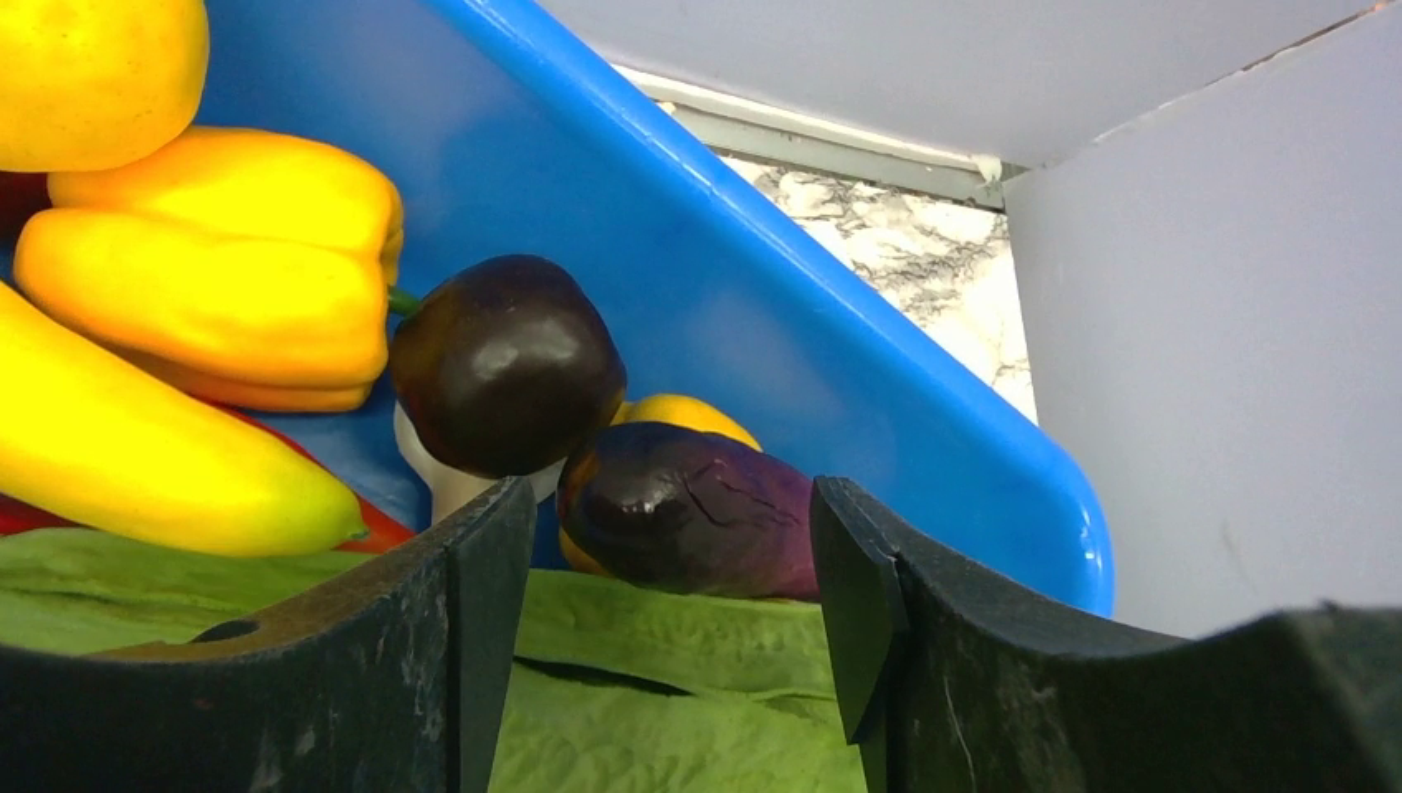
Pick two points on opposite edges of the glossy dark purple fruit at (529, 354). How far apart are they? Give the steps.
Real span: about 5.9 cm
Edges: (410, 422), (599, 315)
Span in pixels = sqrt((599 - 410)^2 + (422 - 315)^2) = 217 px
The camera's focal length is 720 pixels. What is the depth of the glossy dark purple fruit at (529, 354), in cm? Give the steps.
Distance from the camera = focal length * real span / span in pixels = 720 * 5.9 / 217 = 19.6 cm
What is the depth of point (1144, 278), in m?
0.44
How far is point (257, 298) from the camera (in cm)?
16.8
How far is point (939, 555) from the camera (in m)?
0.10
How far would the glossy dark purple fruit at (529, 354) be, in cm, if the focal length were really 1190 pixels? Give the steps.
Distance from the camera = focal length * real span / span in pixels = 1190 * 5.9 / 217 = 32.4 cm
